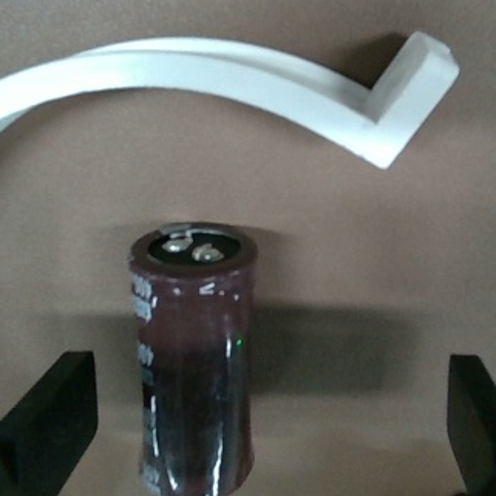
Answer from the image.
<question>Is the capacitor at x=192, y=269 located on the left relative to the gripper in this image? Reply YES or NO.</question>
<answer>YES</answer>
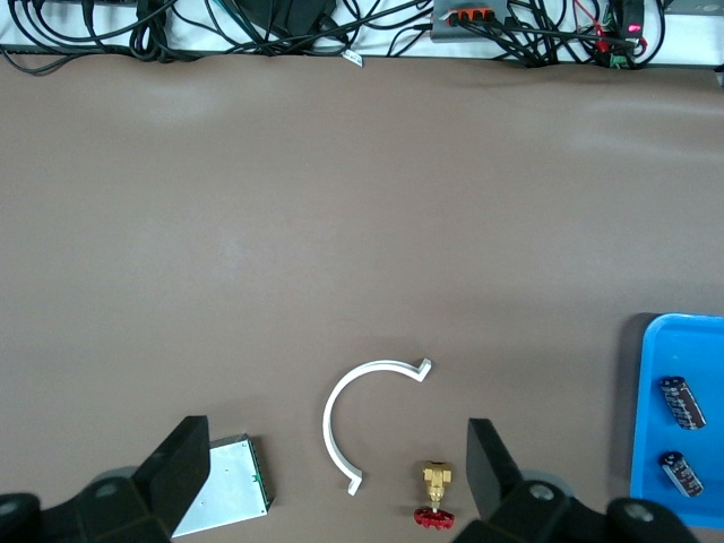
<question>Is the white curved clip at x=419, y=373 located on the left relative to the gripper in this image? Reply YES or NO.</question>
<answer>NO</answer>
